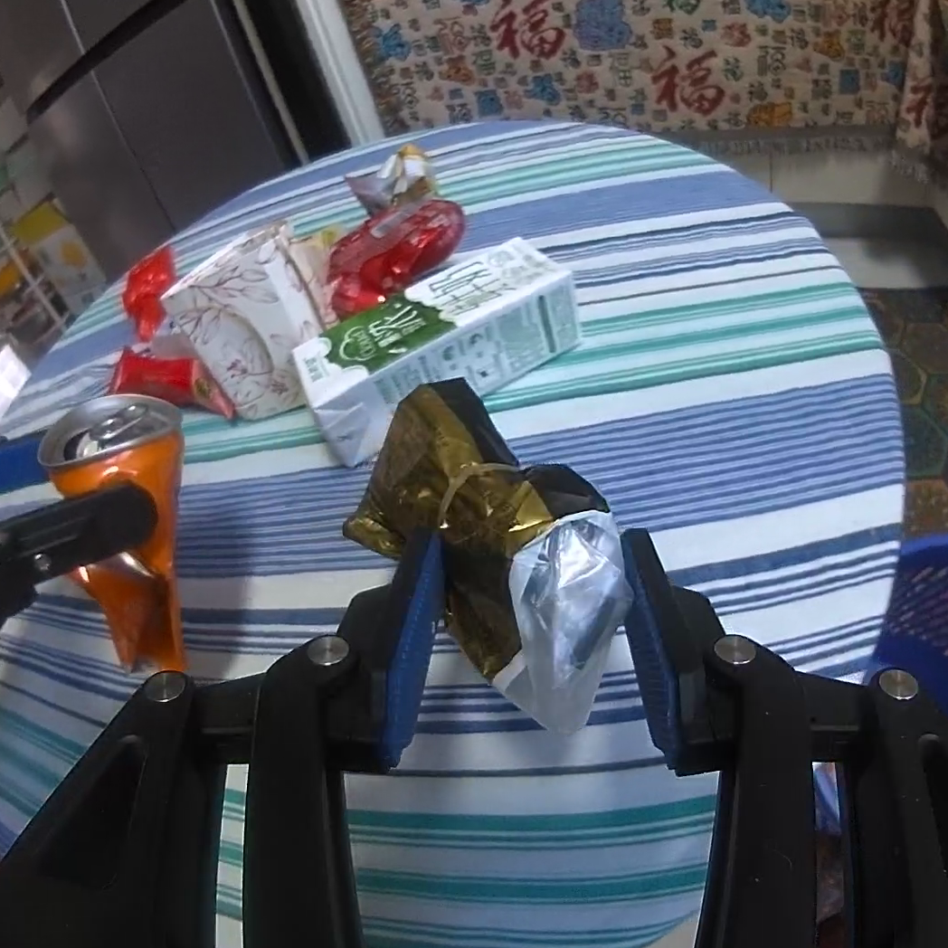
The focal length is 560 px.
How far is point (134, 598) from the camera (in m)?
0.129
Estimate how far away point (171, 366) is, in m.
0.262
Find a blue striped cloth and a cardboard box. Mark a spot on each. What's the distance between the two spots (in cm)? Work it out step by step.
Blue striped cloth: at (724, 396), depth ≈ 21.1 cm
Cardboard box: at (493, 315), depth ≈ 21.5 cm
Offset in the image plane ≈ 9.6 cm
Depth offset = 21.5 - 21.1 = 0.4 cm
Distance = √(offset in the image plane² + depth offset²) = √(9.6² + 0.4²) = 9.6 cm
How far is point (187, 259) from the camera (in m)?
0.439
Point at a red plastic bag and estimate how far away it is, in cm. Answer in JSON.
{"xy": [146, 282], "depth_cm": 35.5}
